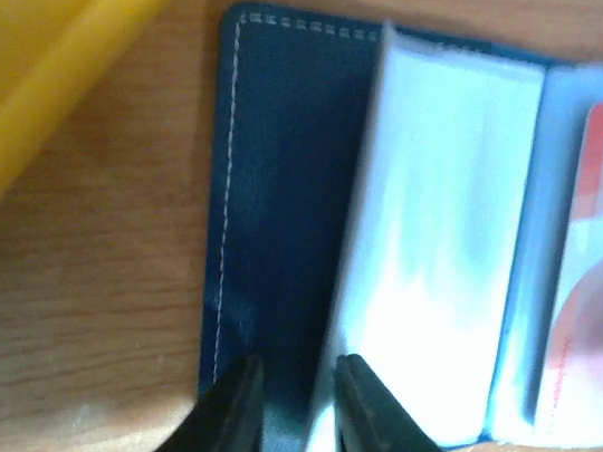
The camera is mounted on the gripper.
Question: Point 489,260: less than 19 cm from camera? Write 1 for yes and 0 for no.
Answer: 1

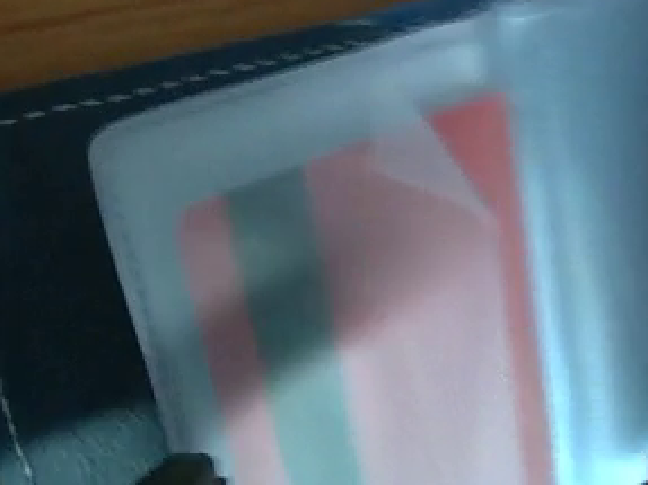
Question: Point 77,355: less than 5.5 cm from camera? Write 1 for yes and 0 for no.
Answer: 0

